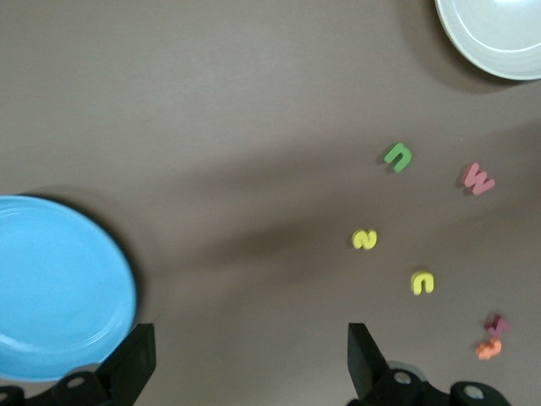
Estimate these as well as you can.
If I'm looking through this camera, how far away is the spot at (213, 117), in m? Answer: From the lens, the spot at (213, 117) is about 0.312 m away.
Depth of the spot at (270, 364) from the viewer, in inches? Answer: The spot at (270, 364) lies at roughly 15.2 in from the camera.
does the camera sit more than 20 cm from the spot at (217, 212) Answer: yes
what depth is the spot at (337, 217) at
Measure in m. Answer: The spot at (337, 217) appears at a camera distance of 0.348 m.
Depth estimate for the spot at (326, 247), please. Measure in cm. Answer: The spot at (326, 247) appears at a camera distance of 35.5 cm.
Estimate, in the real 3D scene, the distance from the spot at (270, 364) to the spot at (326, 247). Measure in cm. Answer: A straight line from the spot at (270, 364) to the spot at (326, 247) would be 15.8 cm long.
